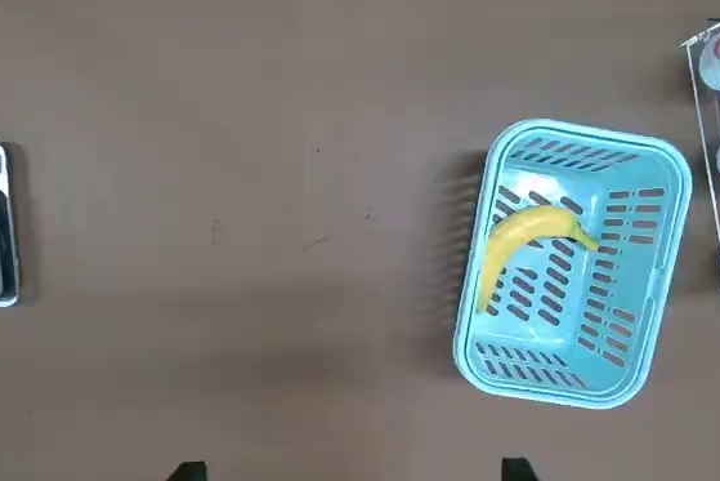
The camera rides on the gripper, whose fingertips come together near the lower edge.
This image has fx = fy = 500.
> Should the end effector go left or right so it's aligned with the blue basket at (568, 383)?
right
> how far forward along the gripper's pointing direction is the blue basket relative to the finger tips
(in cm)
38.3 centimeters
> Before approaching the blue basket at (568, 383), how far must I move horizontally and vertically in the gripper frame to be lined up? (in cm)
20.7 centimeters to the right and 9.5 centimeters down
